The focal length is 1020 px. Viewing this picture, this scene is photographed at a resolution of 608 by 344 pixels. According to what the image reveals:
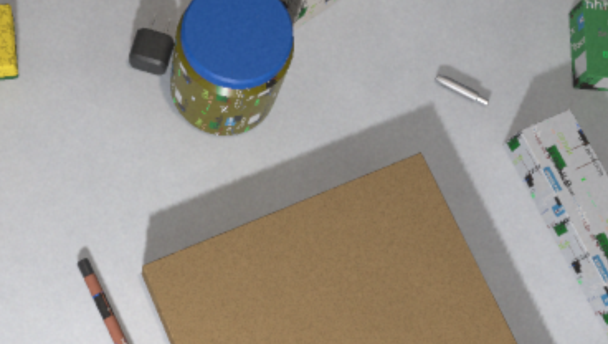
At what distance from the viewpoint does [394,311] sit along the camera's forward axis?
77.3cm

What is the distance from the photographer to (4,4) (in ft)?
2.62

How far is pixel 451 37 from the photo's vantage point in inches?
34.94

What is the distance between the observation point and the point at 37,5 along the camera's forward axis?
831 millimetres

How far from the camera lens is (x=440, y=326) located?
30.53 inches
